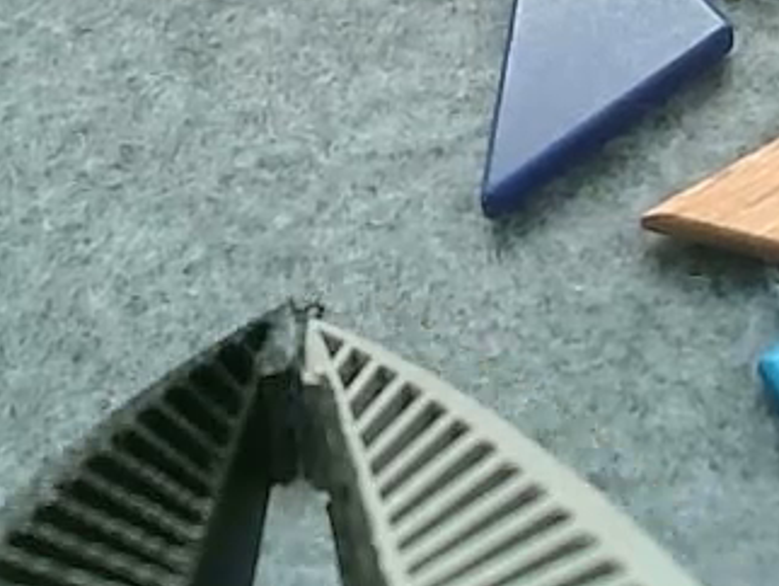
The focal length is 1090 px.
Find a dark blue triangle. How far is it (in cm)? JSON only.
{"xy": [613, 30], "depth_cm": 16.6}
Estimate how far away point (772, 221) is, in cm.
14.9
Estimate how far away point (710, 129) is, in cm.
16.6
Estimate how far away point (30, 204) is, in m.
0.195
